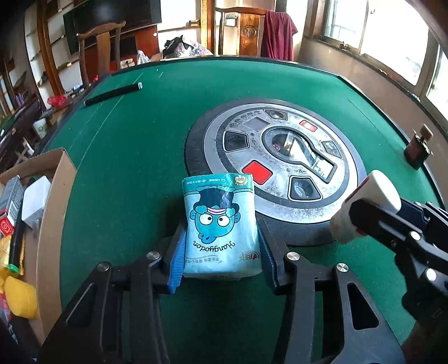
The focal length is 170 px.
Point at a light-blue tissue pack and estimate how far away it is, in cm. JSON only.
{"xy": [221, 249], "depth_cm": 9.5}
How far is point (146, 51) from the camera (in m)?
1.432
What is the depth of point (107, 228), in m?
0.123
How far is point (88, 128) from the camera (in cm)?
21.3
